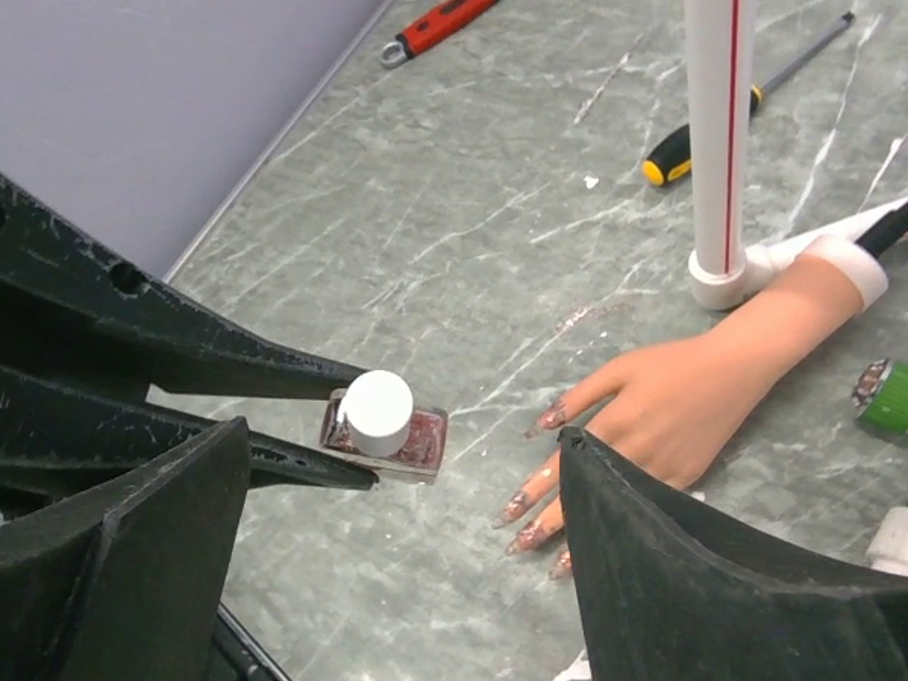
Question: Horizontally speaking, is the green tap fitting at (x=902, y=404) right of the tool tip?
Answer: Yes.

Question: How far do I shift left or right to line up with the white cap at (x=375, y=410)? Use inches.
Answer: Left by 0.2 inches.

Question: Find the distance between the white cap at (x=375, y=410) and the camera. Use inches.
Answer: About 5.8 inches.

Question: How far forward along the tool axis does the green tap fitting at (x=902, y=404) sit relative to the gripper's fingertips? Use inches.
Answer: About 5.0 inches.

